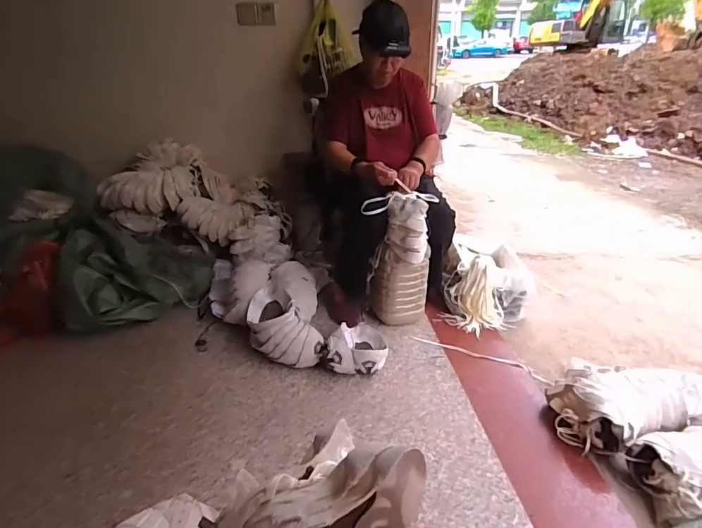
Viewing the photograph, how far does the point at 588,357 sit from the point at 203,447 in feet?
4.004

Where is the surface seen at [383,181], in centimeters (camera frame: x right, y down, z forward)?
(10.5, -26.5, 142.2)

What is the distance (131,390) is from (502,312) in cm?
121.8

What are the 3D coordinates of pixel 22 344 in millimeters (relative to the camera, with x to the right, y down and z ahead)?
(-960, 236, 1297)

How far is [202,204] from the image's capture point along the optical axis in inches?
70.04

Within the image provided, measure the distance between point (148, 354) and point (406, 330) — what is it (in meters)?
0.845

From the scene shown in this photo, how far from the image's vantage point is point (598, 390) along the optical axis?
43.00 inches

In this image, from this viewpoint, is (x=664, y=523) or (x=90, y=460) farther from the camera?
(x=90, y=460)

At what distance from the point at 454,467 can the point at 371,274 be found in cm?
68.7

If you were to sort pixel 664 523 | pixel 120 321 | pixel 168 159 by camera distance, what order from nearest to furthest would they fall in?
1. pixel 664 523
2. pixel 120 321
3. pixel 168 159

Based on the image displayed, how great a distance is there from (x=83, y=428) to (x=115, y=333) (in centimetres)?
39.7

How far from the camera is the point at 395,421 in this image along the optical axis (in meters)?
1.174

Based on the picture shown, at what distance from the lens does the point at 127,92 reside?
6.141ft

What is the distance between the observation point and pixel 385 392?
4.171ft

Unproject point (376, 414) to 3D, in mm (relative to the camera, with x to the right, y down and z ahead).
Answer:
(67, 404, 1194)

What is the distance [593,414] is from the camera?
1.048 metres

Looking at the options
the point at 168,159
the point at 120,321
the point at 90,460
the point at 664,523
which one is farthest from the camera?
the point at 168,159

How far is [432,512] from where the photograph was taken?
967mm

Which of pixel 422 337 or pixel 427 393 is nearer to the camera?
pixel 427 393

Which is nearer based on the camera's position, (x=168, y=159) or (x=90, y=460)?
(x=90, y=460)

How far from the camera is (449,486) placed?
102.2 centimetres

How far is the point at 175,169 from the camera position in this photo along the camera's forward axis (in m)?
1.772

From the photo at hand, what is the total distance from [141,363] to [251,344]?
327mm
